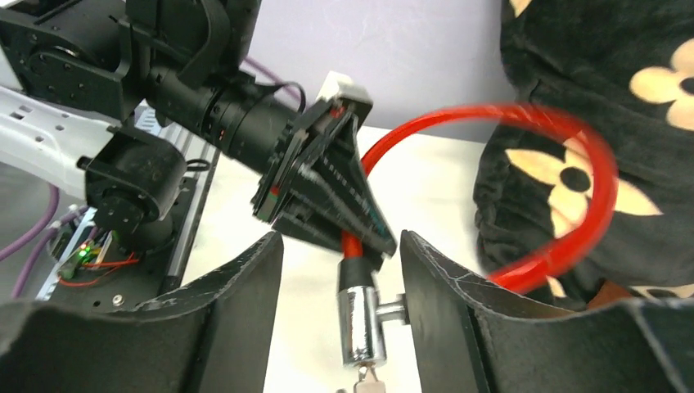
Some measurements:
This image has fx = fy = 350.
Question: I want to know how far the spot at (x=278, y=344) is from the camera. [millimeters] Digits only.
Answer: 380

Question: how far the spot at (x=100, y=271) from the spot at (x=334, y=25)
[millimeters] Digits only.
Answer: 466

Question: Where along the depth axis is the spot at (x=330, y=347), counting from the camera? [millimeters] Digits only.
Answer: 389

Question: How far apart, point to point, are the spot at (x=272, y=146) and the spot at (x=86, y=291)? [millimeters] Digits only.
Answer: 290

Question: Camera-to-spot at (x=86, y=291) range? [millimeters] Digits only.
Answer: 369

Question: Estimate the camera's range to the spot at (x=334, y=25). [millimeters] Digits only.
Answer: 557

